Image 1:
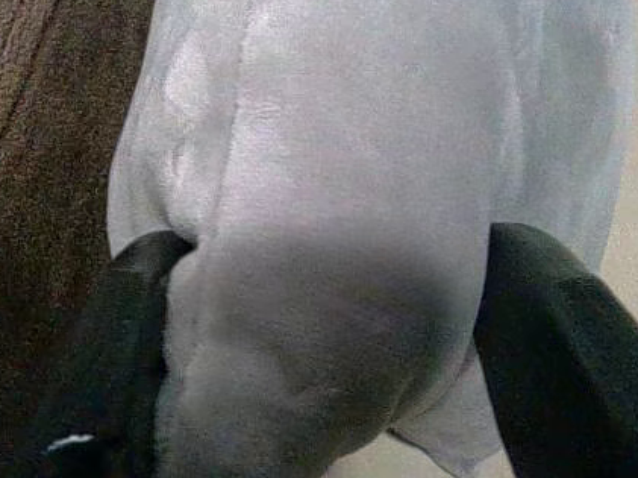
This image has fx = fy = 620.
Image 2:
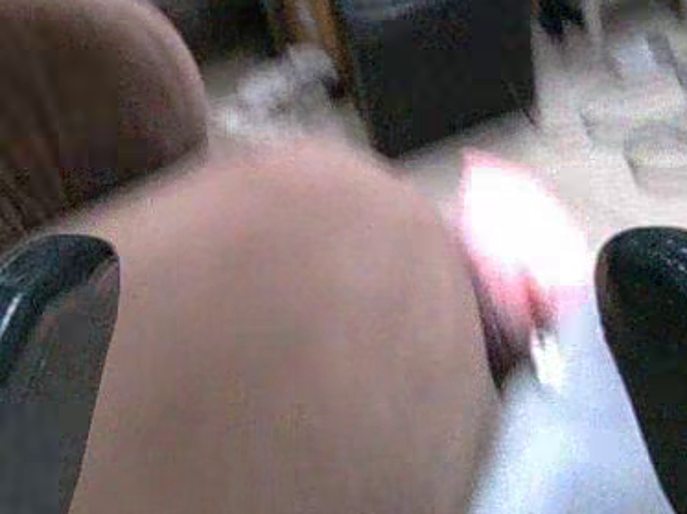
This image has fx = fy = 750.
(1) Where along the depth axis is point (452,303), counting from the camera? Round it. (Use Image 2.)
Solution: roughly 0.56 metres
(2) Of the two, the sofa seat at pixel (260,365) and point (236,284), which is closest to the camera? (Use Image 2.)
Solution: the sofa seat at pixel (260,365)
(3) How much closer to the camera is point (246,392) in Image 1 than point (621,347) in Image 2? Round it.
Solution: 0.03 metres
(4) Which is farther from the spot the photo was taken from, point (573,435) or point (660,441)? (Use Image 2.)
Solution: point (573,435)
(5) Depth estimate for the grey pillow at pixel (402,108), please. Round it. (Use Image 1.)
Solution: roughly 0.08 metres
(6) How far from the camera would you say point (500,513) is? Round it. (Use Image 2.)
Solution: roughly 0.41 metres
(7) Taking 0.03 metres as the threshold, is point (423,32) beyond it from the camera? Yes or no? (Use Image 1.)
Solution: yes
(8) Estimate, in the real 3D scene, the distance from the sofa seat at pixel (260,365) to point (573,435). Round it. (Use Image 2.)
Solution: roughly 0.19 metres
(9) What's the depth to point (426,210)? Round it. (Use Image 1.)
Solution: roughly 0.08 metres
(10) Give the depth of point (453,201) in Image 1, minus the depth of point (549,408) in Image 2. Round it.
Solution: -0.39 metres
